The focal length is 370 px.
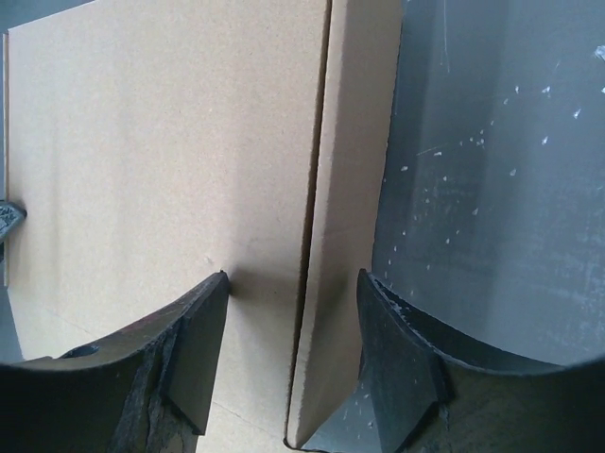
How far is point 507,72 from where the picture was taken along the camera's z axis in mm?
147

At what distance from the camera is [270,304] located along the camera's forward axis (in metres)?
0.140

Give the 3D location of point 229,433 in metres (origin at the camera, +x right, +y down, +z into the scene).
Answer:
(-0.031, 0.087, 0.157)

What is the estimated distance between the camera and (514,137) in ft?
0.481

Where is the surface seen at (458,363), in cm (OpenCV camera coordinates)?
(2.7, 2.3, 6.4)

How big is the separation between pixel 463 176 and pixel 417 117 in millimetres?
34

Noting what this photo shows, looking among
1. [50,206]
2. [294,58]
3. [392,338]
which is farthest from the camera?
[50,206]

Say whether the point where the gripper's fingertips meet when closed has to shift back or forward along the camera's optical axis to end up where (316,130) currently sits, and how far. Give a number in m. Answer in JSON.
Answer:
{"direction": "back", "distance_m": 0.024}

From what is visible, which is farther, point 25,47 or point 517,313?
point 25,47

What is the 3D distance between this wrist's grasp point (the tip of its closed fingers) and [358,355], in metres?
0.061

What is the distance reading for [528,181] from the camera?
145 mm

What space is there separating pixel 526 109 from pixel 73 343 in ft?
0.899

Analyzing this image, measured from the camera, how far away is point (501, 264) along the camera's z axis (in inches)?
5.97

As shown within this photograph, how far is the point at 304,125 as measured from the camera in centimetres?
12.6

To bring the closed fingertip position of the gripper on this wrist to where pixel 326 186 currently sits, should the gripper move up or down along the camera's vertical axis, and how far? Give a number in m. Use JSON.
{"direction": "up", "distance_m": 0.035}

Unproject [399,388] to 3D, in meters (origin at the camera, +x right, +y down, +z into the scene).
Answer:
(0.024, 0.039, 0.091)

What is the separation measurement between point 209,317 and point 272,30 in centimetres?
10.2

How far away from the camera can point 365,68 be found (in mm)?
136

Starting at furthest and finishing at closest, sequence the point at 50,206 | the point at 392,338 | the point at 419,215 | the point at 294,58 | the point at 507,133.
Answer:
the point at 50,206, the point at 419,215, the point at 507,133, the point at 294,58, the point at 392,338

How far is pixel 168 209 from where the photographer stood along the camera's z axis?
170mm

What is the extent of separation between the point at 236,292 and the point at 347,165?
67 mm

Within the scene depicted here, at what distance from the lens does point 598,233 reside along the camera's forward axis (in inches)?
5.28

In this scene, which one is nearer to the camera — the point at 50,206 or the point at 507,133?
the point at 507,133

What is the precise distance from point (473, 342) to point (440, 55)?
0.424 feet

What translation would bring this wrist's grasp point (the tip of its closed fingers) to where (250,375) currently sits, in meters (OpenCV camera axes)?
(-0.017, 0.039, 0.000)

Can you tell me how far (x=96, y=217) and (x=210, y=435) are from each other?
13.0 centimetres

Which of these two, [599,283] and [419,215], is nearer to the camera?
[599,283]
